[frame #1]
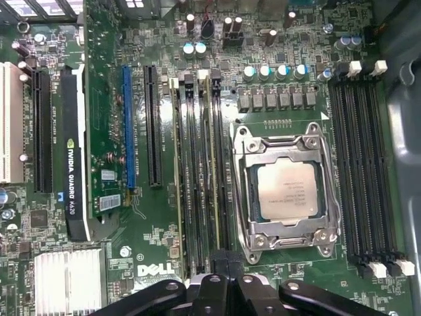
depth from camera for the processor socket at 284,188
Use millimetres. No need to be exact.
191 millimeters
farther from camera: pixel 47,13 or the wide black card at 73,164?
pixel 47,13
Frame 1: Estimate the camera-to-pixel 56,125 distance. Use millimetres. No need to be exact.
194 millimeters
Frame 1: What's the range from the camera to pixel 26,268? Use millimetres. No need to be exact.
184 millimeters
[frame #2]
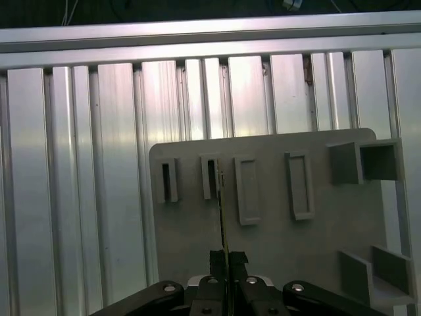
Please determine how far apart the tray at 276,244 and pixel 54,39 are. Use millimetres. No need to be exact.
270 millimeters
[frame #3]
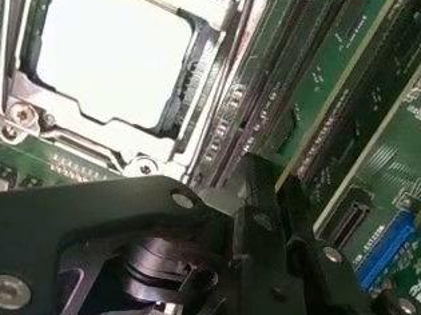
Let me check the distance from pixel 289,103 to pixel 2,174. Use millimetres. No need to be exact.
110 millimeters
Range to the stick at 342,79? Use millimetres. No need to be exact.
153 millimeters
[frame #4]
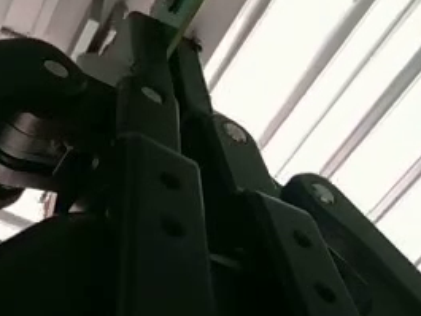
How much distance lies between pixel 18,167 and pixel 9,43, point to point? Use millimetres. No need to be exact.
23 millimeters
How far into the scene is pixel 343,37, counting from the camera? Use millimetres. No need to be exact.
290 millimeters
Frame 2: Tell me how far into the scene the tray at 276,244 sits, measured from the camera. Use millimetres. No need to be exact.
229 millimeters
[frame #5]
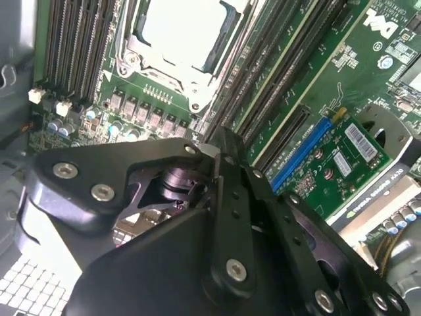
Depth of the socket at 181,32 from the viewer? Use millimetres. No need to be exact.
157 millimeters
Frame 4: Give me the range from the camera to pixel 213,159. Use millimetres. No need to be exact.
123 millimeters
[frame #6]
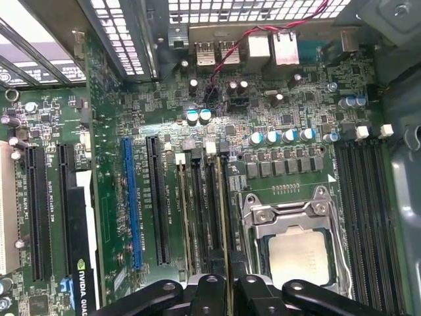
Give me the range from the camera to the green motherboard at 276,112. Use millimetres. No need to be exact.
202 millimeters
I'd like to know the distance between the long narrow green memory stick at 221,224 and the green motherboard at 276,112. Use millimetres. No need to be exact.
95 millimeters
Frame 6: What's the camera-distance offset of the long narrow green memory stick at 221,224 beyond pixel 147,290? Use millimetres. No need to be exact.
90 millimeters
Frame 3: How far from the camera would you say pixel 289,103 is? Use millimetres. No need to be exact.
173 millimeters
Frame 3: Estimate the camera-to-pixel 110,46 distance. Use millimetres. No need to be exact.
169 millimeters
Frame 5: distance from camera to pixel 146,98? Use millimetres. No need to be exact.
190 millimeters
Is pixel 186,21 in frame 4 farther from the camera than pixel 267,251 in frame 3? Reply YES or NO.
YES
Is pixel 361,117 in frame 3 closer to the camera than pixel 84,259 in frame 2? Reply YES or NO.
YES
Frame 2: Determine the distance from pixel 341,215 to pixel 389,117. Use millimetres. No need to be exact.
108 millimeters
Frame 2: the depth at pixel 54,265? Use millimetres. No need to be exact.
227 millimeters
